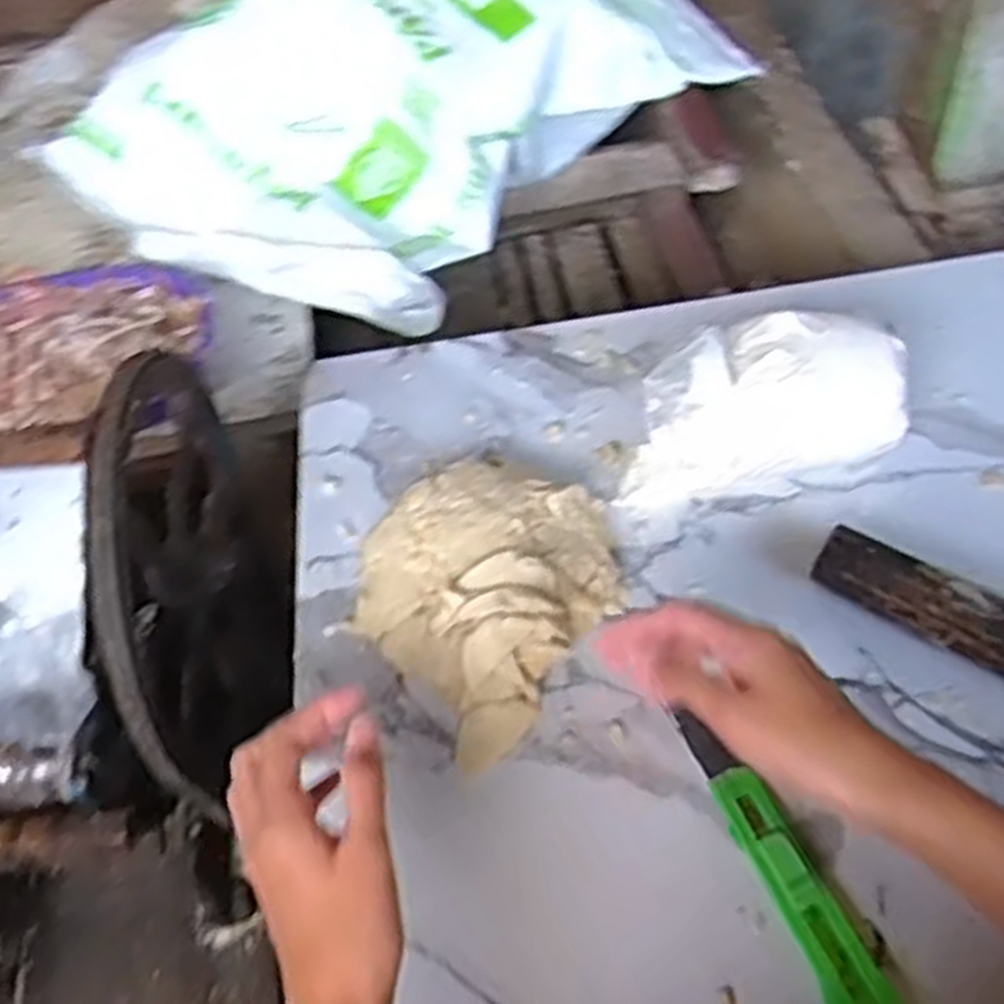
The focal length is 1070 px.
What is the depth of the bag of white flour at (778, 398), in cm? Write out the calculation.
Endpoints: (618, 485), (907, 416)
Real span ~ 17.2 cm
Apparent span = sqrt((907 - 618)**2 + (485 - 416)**2) = 297 px
Depth = focal length * real span / apparent span = 1070 * 17.2 / 297 = 62.0 cm
